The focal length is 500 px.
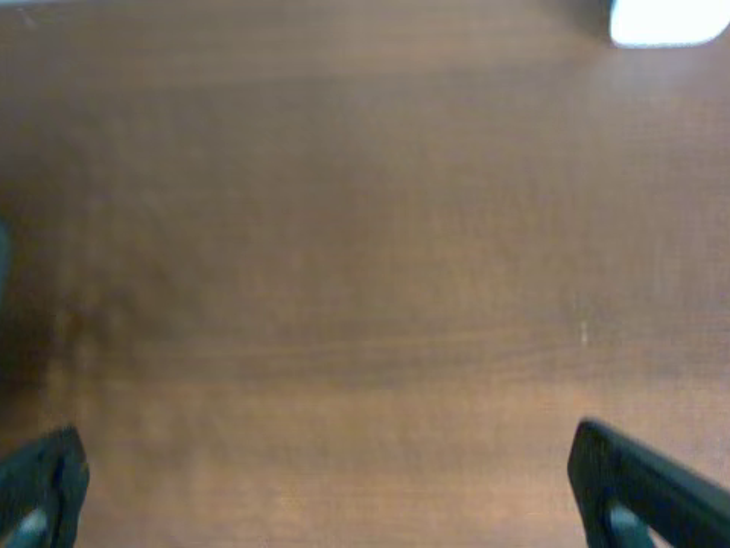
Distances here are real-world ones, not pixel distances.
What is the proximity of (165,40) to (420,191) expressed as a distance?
291 millimetres

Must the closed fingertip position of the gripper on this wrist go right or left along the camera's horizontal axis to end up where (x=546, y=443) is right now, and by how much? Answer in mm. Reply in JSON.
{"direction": "right", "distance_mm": 110}

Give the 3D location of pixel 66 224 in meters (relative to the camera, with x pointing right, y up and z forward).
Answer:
(-0.230, 0.038, 0.363)

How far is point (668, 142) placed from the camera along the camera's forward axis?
380mm

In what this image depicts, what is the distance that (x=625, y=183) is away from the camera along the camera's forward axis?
364 mm

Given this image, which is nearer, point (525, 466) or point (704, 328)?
point (525, 466)

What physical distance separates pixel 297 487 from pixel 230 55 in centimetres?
36.6

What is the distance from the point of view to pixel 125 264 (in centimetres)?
34.6

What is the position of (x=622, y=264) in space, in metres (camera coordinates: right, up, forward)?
(0.169, 0.006, 0.337)

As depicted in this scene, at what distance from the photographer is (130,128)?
403 mm

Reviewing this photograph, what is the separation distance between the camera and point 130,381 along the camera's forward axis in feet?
1.008

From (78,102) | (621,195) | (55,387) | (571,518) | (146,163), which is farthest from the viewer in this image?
(78,102)

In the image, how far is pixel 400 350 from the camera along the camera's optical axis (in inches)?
12.33

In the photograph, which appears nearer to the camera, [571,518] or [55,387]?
[571,518]

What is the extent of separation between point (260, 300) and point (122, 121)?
0.711ft

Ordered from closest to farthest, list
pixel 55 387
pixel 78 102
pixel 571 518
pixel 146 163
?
pixel 571 518 → pixel 55 387 → pixel 146 163 → pixel 78 102

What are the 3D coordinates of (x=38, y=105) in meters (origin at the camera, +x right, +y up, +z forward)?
(-0.292, 0.150, 0.420)

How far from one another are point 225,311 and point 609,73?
1.168ft

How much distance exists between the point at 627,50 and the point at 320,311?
1.108ft

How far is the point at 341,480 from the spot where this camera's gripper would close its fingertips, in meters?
0.204

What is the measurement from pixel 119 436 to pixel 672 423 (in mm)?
327

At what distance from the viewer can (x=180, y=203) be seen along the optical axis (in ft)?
1.208

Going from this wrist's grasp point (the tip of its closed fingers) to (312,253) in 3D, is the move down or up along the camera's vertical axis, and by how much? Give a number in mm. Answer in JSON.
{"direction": "up", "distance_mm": 48}

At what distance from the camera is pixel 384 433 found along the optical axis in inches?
11.47

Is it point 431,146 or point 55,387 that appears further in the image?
point 431,146

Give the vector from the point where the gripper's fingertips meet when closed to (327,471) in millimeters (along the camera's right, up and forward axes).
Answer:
(-15, -80, 188)

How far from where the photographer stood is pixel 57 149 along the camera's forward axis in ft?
1.298
